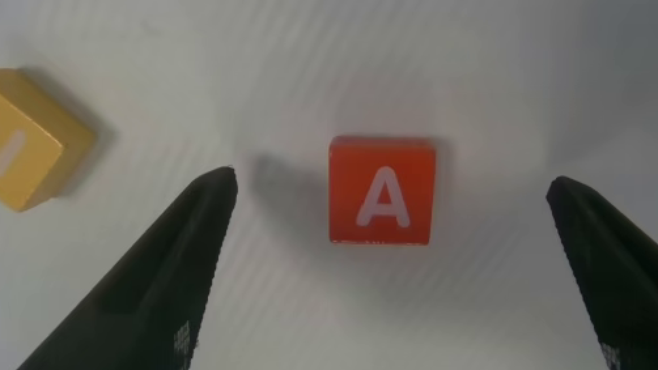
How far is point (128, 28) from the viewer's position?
13.0 cm

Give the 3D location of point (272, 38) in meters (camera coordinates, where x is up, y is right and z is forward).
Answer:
(0.043, -0.016, 0.127)

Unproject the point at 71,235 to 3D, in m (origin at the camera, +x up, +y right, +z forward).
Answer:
(-0.018, -0.088, 0.151)

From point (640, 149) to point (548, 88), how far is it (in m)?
0.04

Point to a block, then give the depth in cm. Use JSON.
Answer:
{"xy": [383, 190], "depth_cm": 12.1}

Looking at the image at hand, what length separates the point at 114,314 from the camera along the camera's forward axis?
0.256 ft

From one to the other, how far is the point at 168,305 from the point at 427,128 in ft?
0.29

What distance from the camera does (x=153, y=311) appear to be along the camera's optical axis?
79mm

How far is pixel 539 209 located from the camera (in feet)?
0.44

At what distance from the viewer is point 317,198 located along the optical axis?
0.14m

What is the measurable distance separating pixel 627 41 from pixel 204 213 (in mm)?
127

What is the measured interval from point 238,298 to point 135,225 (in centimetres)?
4.3

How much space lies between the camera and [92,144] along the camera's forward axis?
140 millimetres

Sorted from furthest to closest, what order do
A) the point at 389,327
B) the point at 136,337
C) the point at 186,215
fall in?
the point at 389,327
the point at 186,215
the point at 136,337

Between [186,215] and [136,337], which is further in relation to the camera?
[186,215]

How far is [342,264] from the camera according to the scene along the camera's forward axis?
0.479 ft

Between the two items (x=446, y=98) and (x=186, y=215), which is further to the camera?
(x=446, y=98)

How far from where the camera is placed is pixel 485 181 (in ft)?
0.44
